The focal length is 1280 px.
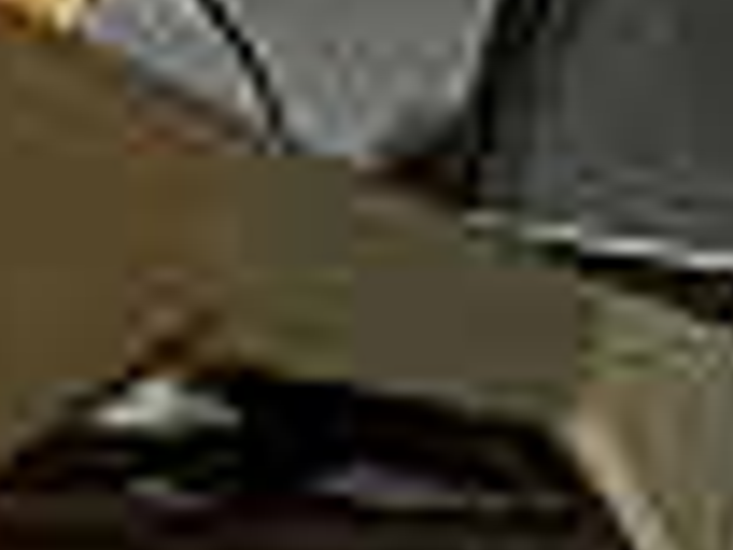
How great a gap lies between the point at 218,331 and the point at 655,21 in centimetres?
35.5

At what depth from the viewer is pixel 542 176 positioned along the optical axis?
517mm

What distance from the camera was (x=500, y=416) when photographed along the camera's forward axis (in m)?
0.262

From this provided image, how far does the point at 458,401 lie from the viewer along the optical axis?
24.3 cm

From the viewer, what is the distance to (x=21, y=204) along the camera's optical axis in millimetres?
158

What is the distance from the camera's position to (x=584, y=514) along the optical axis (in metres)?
0.295

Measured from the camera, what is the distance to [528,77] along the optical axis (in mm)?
520

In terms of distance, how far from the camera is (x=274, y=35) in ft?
1.834

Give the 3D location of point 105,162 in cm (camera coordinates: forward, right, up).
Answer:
(16.7, -3.1, 1.3)

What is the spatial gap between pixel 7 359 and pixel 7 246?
13 mm

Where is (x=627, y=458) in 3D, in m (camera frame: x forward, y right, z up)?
(0.279, 0.058, -0.041)

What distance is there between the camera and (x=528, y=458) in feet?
0.924

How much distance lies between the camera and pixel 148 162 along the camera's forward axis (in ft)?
0.565

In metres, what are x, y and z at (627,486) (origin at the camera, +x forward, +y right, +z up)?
(0.282, 0.059, -0.048)

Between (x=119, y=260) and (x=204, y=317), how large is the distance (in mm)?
20
